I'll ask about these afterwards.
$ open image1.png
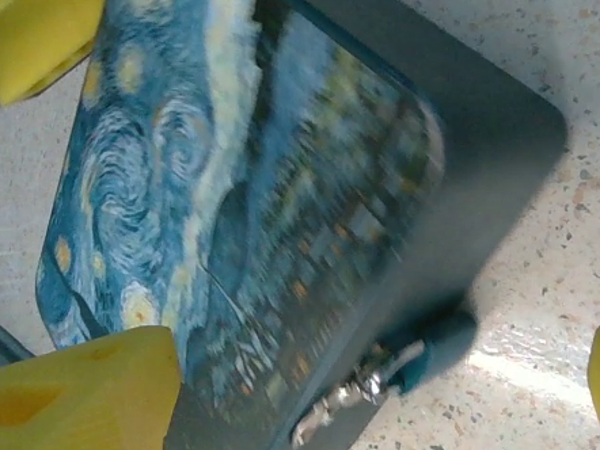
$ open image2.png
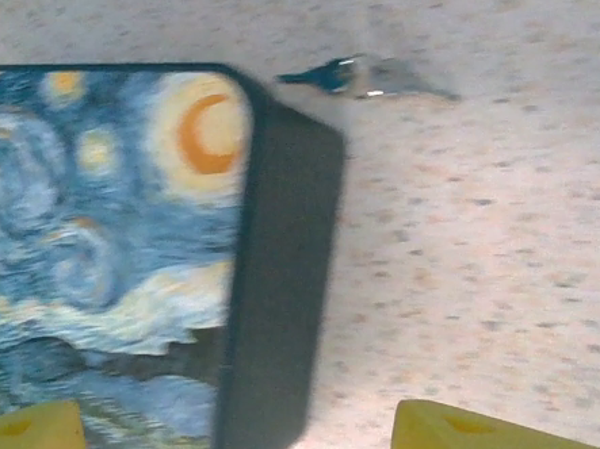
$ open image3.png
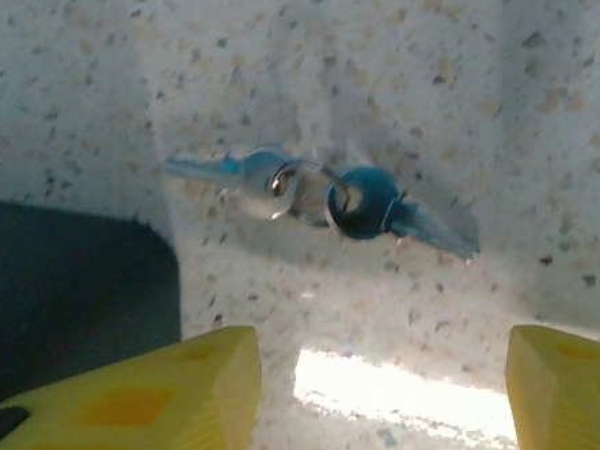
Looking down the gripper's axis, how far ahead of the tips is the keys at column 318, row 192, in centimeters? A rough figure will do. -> 2 cm.
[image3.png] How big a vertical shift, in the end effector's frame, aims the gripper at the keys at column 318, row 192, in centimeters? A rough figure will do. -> 2 cm up.
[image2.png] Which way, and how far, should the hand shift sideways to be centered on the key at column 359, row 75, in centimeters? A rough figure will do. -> 4 cm to the right.
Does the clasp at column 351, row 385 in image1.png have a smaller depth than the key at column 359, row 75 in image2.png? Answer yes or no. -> Yes.
